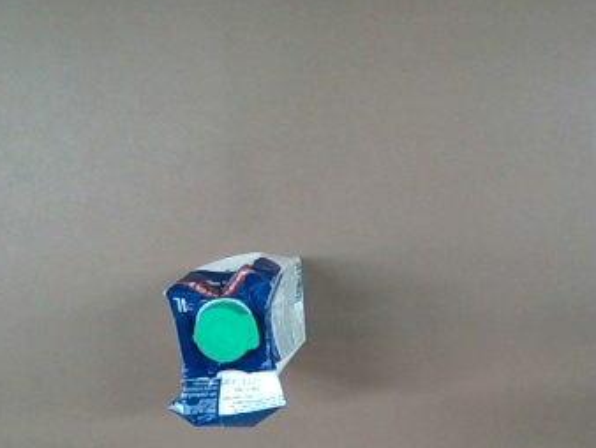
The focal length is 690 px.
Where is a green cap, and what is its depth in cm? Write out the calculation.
Position in the image: (226, 332)
Opposite edges: (208, 304), (241, 357)
Apparent size = √((241 - 208)² + (357 - 304)²) = 62 px
True size ≈ 3.3 cm
Distance = focal length × true size / apparent size = 690 × 3.3 / 62 = 36.7 cm
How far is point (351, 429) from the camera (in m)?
0.572
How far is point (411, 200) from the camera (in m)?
0.546
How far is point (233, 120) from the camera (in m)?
0.537
